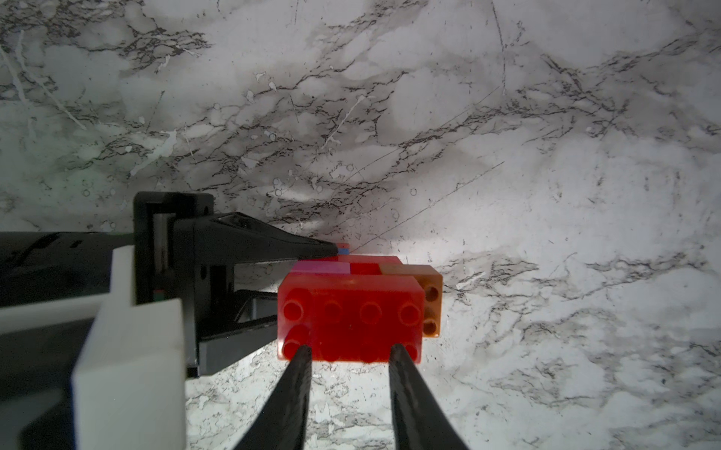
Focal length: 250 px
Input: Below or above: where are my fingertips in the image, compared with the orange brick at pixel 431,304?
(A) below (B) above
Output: A
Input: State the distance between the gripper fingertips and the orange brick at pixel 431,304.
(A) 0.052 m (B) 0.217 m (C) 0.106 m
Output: A
